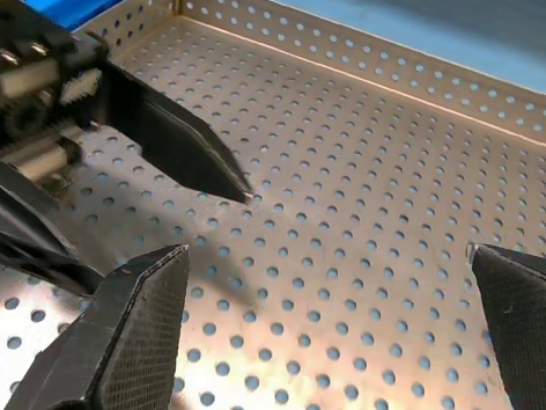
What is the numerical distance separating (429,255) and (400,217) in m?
0.03

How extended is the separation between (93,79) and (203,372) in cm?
13.4

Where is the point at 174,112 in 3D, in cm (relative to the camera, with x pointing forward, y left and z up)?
(17.3, 3.8, 3.5)

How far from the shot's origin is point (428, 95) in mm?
378

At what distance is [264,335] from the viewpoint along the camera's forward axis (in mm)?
225

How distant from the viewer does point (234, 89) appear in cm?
35.3

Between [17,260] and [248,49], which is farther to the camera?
[248,49]

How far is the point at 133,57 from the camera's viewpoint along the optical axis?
359mm

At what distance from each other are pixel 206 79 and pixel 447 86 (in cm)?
19.5

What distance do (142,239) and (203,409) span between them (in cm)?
9.7

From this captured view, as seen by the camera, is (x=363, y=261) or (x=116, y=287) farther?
(x=363, y=261)

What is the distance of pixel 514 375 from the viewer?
0.08m

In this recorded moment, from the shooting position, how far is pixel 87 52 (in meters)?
0.16

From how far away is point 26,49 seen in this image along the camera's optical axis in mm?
134

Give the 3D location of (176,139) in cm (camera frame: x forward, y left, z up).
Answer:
(17.3, 3.7, 2.5)

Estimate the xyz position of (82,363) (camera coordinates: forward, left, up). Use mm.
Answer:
(62, 26, -22)

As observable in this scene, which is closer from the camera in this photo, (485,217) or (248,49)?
(485,217)

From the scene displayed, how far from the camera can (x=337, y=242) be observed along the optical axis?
270 millimetres

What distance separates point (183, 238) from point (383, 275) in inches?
4.55

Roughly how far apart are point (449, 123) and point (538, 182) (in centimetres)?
8.0

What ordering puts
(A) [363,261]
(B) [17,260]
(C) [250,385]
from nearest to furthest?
(B) [17,260] → (C) [250,385] → (A) [363,261]

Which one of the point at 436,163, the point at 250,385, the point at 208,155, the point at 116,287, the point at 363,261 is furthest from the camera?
the point at 436,163

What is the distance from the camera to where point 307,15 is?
14.90 inches
